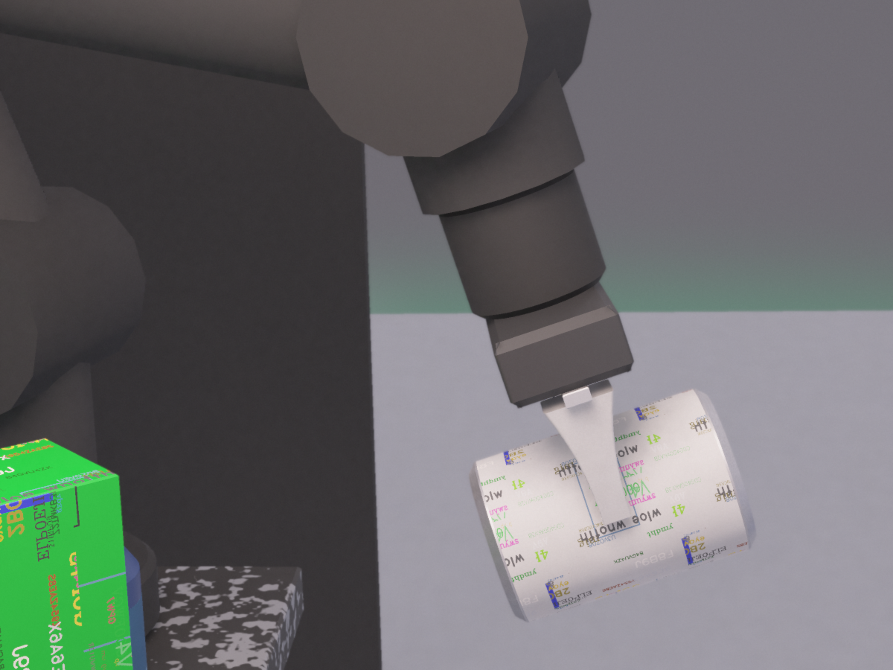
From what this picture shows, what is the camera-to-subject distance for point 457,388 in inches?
179.54

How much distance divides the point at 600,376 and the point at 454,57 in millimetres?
137

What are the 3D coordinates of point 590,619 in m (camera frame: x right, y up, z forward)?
(0.260, -0.514, 3.146)

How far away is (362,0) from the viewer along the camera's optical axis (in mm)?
675

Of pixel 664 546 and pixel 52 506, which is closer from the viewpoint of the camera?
pixel 52 506

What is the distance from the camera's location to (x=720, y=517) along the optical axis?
28.75 inches

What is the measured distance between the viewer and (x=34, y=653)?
62.3 centimetres

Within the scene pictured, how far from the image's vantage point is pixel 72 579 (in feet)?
2.058

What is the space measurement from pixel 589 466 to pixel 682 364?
4.074 meters

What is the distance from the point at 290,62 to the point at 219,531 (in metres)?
0.610

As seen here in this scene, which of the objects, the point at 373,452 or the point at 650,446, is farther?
the point at 373,452

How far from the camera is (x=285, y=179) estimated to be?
1193 mm

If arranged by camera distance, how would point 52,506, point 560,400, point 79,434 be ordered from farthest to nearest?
point 79,434 → point 560,400 → point 52,506

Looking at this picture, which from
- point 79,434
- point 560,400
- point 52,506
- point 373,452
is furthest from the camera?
point 373,452

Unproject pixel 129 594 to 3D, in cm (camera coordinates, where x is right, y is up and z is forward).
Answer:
(-13.2, -10.8, 72.7)

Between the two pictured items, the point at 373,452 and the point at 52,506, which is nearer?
the point at 52,506

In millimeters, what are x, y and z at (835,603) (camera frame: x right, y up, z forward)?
(713, -492, 3192)

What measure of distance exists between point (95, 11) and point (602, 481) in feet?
0.955

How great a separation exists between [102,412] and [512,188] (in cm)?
62.1

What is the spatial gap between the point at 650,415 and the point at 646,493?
0.038m

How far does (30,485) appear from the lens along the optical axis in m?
0.621

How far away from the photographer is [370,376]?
48.53 inches

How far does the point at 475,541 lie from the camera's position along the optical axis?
352.3cm
